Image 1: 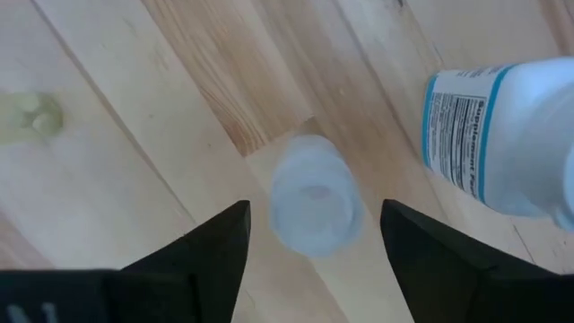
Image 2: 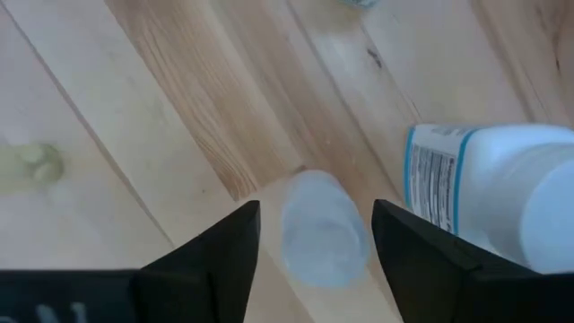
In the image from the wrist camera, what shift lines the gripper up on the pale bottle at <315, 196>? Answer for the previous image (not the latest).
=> Left by 2 mm, then up by 8 mm
